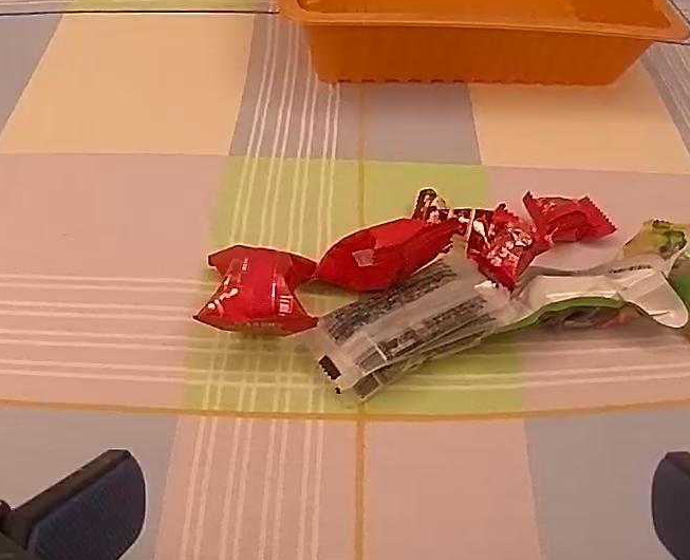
**Question:** For the point at <160, 51> and the point at <51, 323>, whose distance to the camera is larger?
[a] the point at <160, 51>
[b] the point at <51, 323>
**Answer:** [a] the point at <160, 51>

**Question:** For the point at <162, 3> and the point at <341, 218>, whose distance to the camera is larger?
[a] the point at <341, 218>
[b] the point at <162, 3>
**Answer:** [b] the point at <162, 3>

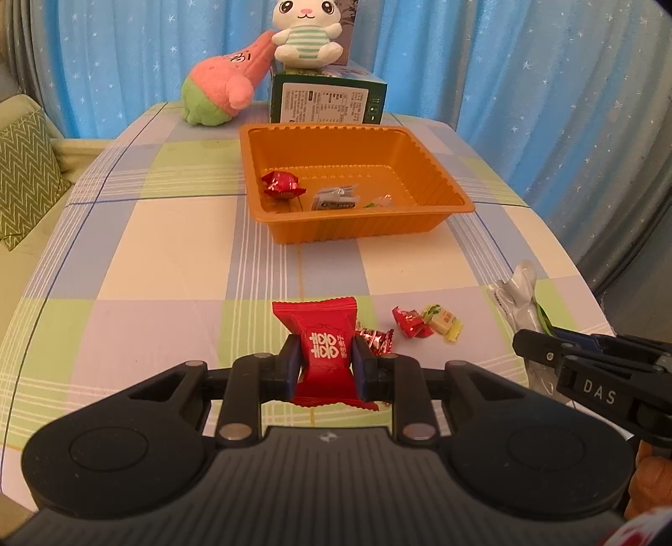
**Question:** For the point at <194, 119> and the point at <119, 383>, whose distance to the camera is larger?
[a] the point at <119, 383>
[b] the point at <194, 119>
**Answer:** [b] the point at <194, 119>

**Question:** For the point at <551, 187> and the point at <231, 203>, whose distance to the camera is larger?
[a] the point at <231, 203>
[b] the point at <551, 187>
**Answer:** [b] the point at <551, 187>

